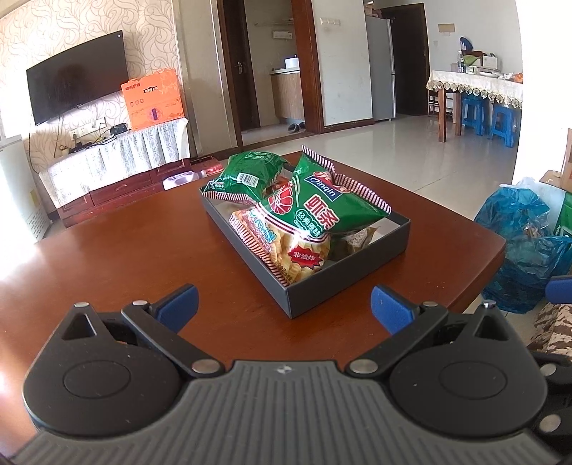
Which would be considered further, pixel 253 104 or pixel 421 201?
pixel 253 104

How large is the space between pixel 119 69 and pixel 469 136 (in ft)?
12.80

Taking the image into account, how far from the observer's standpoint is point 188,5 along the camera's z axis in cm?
167.8

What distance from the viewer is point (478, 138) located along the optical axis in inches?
104.30

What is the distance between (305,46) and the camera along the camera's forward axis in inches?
99.87

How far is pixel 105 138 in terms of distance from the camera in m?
1.82

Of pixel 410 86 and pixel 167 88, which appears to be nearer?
pixel 167 88

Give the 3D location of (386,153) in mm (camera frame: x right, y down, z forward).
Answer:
(851, -620, 2202)

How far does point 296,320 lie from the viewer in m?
0.22

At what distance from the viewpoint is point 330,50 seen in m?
2.63

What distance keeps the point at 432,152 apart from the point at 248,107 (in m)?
2.74

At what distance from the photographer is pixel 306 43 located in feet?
8.23

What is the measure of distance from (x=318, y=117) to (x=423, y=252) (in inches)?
114.76

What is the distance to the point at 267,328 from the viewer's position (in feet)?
0.72

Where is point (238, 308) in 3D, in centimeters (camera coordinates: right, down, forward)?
(-4.9, 8.1, 24.3)

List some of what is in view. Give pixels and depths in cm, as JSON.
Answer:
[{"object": "brown wooden table", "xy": [143, 250], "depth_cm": 36.3}, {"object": "orange box", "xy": [153, 100], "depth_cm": 159.0}, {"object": "dark grey shallow box", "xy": [348, 282], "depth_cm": 23.8}, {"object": "blue plastic bag", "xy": [518, 232], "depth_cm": 56.8}]

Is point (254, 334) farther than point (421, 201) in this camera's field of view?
No

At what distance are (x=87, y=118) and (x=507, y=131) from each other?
179.11 inches
